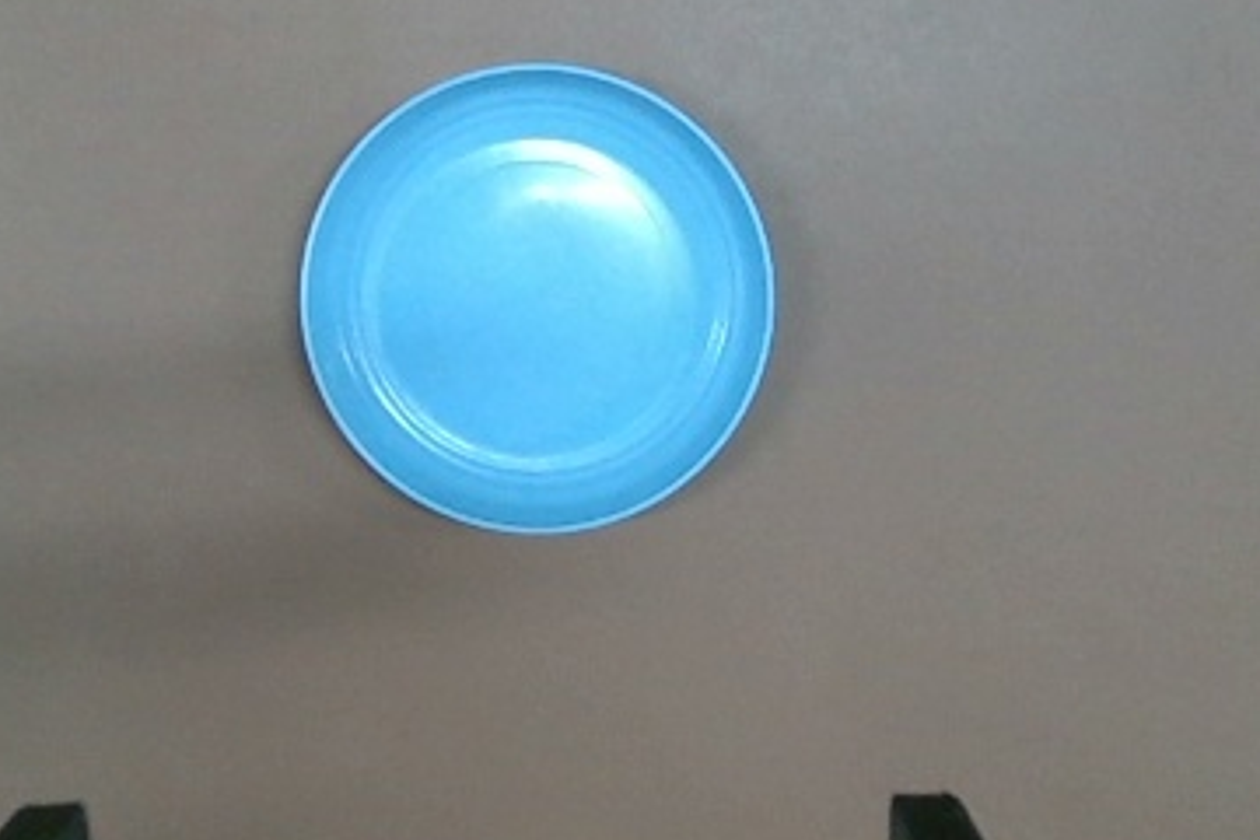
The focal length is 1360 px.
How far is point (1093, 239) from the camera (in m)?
0.59
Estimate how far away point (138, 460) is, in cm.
59.8
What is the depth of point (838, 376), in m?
0.60
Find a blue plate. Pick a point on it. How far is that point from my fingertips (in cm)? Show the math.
Where the fingertips would meet: at (496, 817), depth ≈ 16.4 cm
Blue plate: at (533, 299), depth ≈ 58.6 cm
Ahead = object depth - fingertip depth = 58.6 - 16.4 = 42.2 cm
Right of the fingertips ≈ -1.1 cm
Down from the fingertips ≈ -7.1 cm
Straight-line distance = √(ahead² + right² + down²) = √(42.2² + (-1.1)² + (-7.1)²) = 42.8 cm
